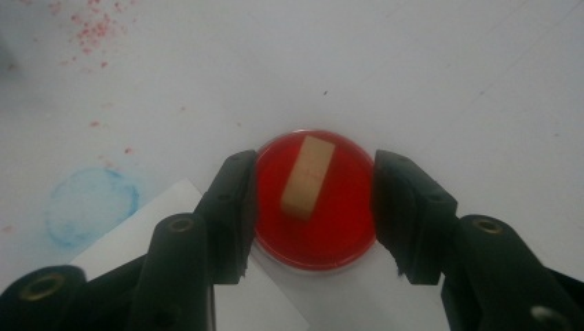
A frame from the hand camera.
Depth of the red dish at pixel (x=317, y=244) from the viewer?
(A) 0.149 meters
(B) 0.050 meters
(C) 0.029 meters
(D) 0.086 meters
A
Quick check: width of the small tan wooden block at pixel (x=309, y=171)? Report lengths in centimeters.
1.5 centimeters
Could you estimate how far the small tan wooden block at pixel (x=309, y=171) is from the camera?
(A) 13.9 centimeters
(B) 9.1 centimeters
A
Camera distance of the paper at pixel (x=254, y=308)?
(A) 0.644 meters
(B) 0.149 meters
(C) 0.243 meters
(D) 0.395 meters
B
